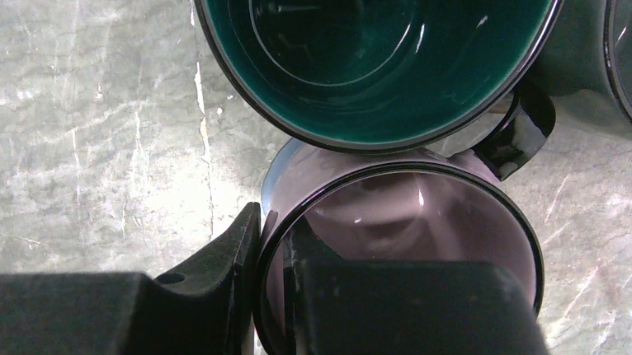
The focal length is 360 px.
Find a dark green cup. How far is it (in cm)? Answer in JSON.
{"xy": [370, 57], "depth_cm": 16.5}
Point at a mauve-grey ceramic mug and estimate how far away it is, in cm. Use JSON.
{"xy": [412, 205], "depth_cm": 17.4}
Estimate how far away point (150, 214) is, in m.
0.20
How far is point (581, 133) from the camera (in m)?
0.19
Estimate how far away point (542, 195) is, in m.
0.20
